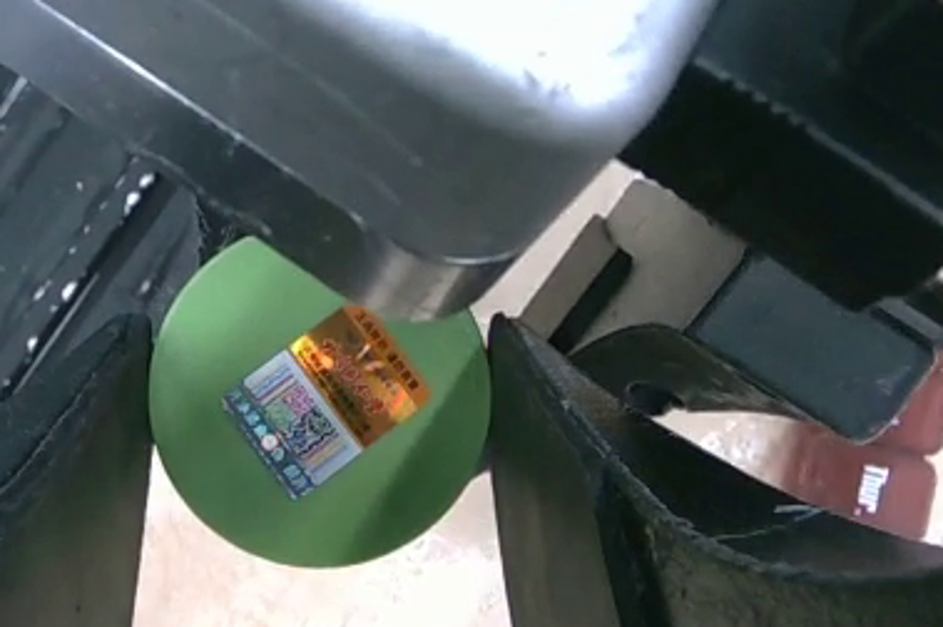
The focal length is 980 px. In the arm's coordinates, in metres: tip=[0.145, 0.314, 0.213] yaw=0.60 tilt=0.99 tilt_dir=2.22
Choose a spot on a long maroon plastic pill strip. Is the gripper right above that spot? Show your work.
Long maroon plastic pill strip: at (916, 434)
Spot straight below the gripper: (324, 339)
Offset right in the picture ≈ 0.174 m
Offset up in the picture ≈ -0.031 m
Picture right, in the arm's axes = (cos(yaw), sin(yaw)) = (cos(0.60), sin(0.60)) = (0.825, 0.565)
Picture up, in the arm's axes = (-sin(yaw), cos(yaw)) = (-0.565, 0.825)
Move = offset right × picture right + offset up × picture up = 0.174 × (0.825, 0.565) + (-0.031) × (-0.565, 0.825) = (0.161, 0.073) m
Goal = tip + move = (0.145, 0.314) + (0.161, 0.073) = (0.306, 0.387) m
Length of the move = √(0.161² + 0.073²) = 0.177 m
Lined up (within 0.02 m)? 0.177 ≥ 0.02, so no
